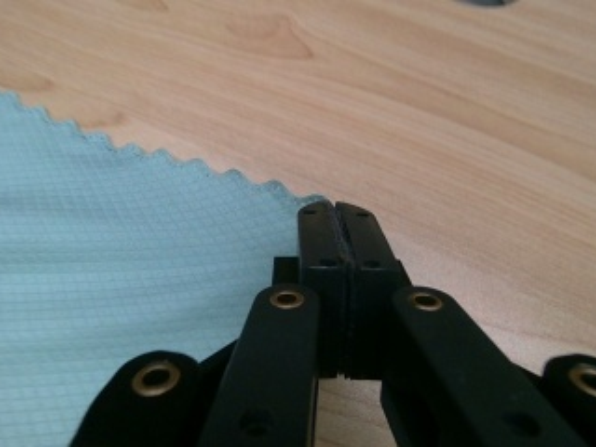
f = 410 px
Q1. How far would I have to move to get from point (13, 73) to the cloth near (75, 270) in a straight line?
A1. 8.9 cm.

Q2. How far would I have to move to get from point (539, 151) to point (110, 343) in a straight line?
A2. 15.1 cm.

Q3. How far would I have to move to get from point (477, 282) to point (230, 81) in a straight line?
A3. 11.3 cm.

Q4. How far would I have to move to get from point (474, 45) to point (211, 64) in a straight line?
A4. 10.9 cm.

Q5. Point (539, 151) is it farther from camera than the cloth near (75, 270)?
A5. Yes.

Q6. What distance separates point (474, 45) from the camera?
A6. 16.9 cm.

